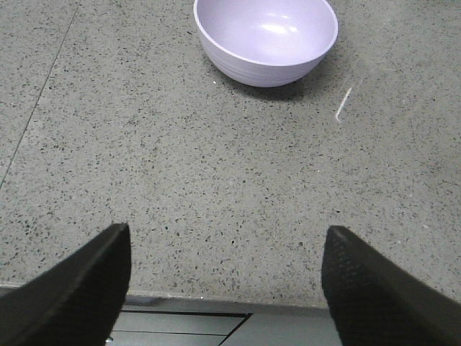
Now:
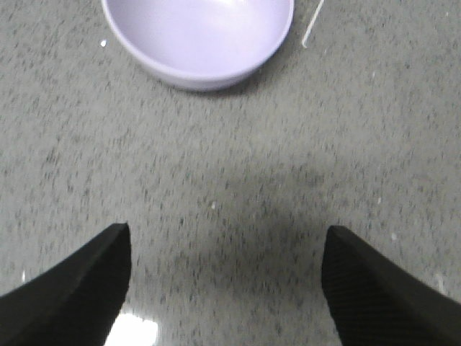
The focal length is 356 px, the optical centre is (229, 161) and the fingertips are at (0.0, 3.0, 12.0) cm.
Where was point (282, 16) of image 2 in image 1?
[327, 37]
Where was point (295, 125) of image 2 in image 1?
[334, 128]
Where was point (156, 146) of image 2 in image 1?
[215, 127]
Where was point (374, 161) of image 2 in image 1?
[406, 165]
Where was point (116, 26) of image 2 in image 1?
[198, 19]
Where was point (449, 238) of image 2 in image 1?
out of view
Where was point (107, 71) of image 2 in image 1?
[184, 71]
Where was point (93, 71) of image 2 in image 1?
[173, 71]
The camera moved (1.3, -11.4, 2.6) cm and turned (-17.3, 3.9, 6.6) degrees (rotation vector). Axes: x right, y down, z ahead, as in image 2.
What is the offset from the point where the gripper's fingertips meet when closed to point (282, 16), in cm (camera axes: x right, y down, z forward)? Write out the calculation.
Same point in image 1: (327, 37)
Lens distortion: small
Corrected for the turn = (327, 37) rotated by (17.3, -3.9, -6.6) degrees = (292, -110)
Parallax in y = -110 - 16 = -126 px
Pixels from centre = -110 - 161 = -271 px
Depth = (focal length * move down - pixels from centre * move ahead) / parallax = (356 * (-11.4) - (-271) * 2.6) / (-126) = (-4058.4 - (-704.6)) / (-126) = -3353.8 / (-126) = 26.6 cm
Right of the camera = (x - centre x) * depth / focal length = (282 - 229) * 26.6 / 356 = 4.0 cm
Down from the camera = (y - centre y) * depth / focal length = (16 - 161) * 26.6 / 356 = -10.8 cm
Offset = (right, down, depth) - fingertips = (4.0, -10.8, 26.6) - (0.0, 3.0, 12.0) = (4.0, -13.8, 14.6) cm
Is that point where the fingertips would close? no
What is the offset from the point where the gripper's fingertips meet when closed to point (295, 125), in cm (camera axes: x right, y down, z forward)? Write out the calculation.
Same point in image 1: (334, 128)
Lens distortion: small
Corrected for the turn = (334, 128) rotated by (17.3, -3.9, -6.6) degrees = (304, 3)
Parallax in y = 3 - 125 = -122 px
Pixels from centre = 3 - 161 = -158 px
Depth = (focal length * move down - pixels from centre * move ahead) / parallax = (356 * (-11.4) - (-158) * 2.6) / (-122) = (-4058.4 - (-410.8)) / (-122) = -3647.6 / (-122) = 29.9 cm
Right of the camera = (x - centre x) * depth / focal length = (295 - 229) * 29.9 / 356 = 5.5 cm
Down from the camera = (y - centre y) * depth / focal length = (125 - 161) * 29.9 / 356 = -3.0 cm
Offset = (right, down, depth) - fingertips = (5.5, -3.0, 29.9) - (0.0, 3.0, 12.0) = (5.5, -6.0, 17.9) cm
Is that point where the fingertips would close? no
